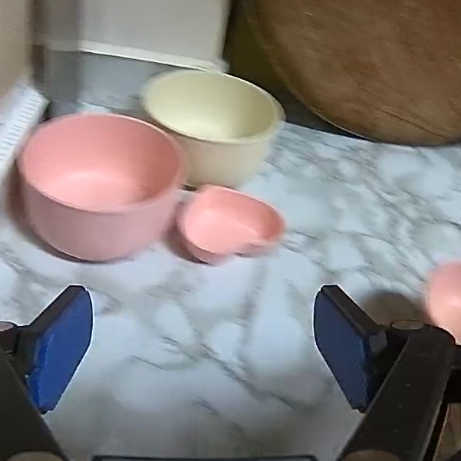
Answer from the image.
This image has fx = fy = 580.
Planning a pinch grasp on the round matte pink bowl located at x=101, y=176: how wide is it? No need to be exact. Tell me briefly.
Maybe 10 cm.
What is the distance between the camera and the round cream bowl located at x=225, y=121? No need to be exact. Tell me briefly.
It's roughly 52 cm from the lens.
Checking: how far is the round cream bowl located at x=225, y=121 from the round matte pink bowl located at x=101, y=176? No need to be exact. Tell me briefly.
Around 13 cm.
